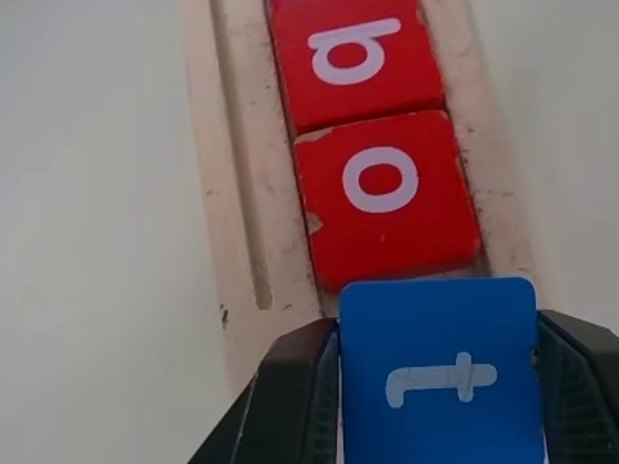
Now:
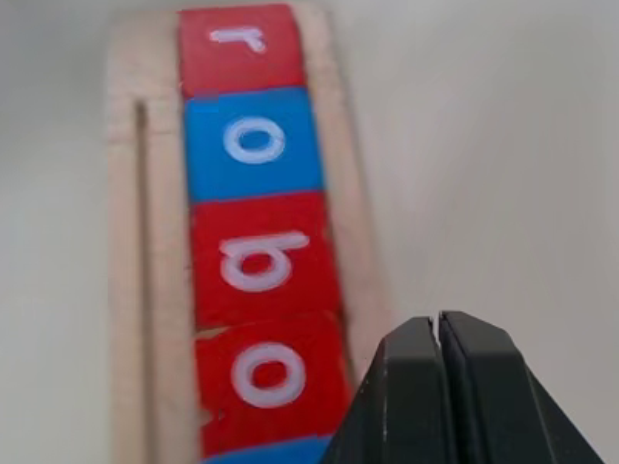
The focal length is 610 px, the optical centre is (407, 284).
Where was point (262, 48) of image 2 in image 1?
out of view
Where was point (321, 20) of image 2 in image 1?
out of view
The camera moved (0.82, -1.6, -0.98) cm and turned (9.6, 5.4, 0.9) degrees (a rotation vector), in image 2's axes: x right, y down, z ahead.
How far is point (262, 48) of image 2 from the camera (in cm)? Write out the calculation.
Match in image 1: out of view, so can't triangulate
Depth ≈ 17.2 cm
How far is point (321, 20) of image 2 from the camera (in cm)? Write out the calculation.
Match in image 1: out of view, so can't triangulate
Depth ≈ 18.6 cm
